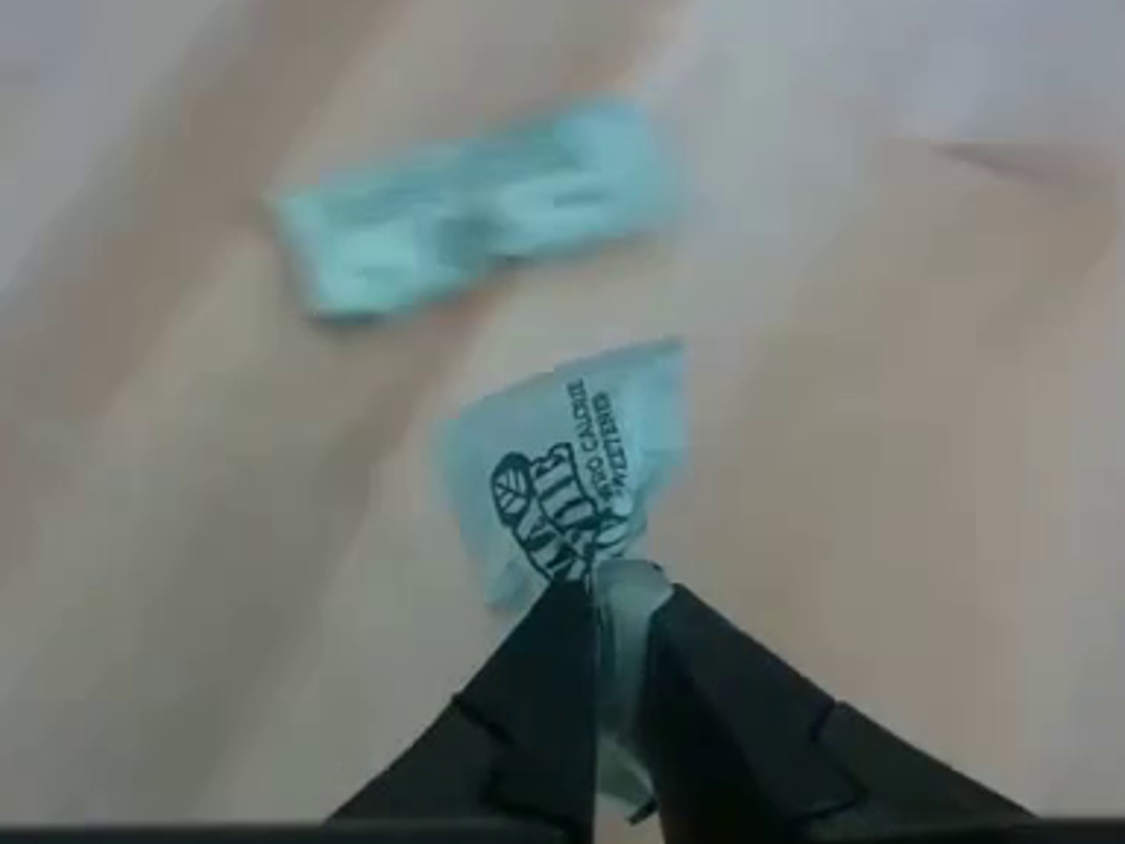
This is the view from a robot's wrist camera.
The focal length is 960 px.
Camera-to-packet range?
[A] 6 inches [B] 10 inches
[A]

